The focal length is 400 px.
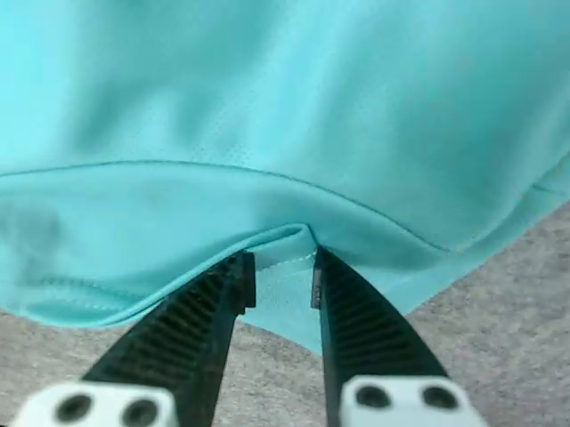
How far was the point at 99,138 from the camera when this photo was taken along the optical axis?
0.335 ft

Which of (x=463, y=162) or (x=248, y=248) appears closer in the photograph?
(x=463, y=162)

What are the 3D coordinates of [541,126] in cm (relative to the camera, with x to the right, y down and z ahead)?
(5.8, -1.8, 9.0)

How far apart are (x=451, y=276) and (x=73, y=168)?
0.373 ft

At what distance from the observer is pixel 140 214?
119 mm

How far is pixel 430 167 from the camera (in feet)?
0.332

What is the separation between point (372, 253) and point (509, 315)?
0.212 ft

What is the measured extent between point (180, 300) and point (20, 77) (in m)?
0.065

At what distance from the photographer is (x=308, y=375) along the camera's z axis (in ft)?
0.606

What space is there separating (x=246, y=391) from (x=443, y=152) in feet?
0.512

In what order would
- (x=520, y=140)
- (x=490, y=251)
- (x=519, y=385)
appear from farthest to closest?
1. (x=519, y=385)
2. (x=490, y=251)
3. (x=520, y=140)

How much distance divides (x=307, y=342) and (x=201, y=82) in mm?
104

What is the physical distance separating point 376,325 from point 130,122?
77 mm

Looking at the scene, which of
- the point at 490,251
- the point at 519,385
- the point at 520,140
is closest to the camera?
the point at 520,140

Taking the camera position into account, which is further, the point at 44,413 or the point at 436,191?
the point at 436,191

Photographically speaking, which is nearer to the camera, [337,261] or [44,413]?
[44,413]

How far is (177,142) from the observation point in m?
0.102

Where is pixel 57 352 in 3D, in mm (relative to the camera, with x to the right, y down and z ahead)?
(-104, 67, 190)

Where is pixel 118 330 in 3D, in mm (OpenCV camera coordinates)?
(-68, 51, 171)

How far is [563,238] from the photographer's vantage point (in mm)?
119

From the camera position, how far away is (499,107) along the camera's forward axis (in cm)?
8.9

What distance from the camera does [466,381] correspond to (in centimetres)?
17.6

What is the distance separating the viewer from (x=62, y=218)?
0.123m
